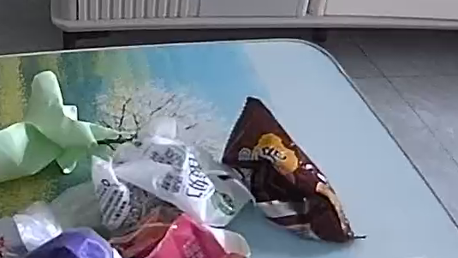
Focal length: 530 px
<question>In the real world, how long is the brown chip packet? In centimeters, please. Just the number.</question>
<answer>9.6</answer>
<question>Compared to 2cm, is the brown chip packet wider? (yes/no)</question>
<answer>Yes.</answer>
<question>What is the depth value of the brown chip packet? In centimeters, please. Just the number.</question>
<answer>30.9</answer>
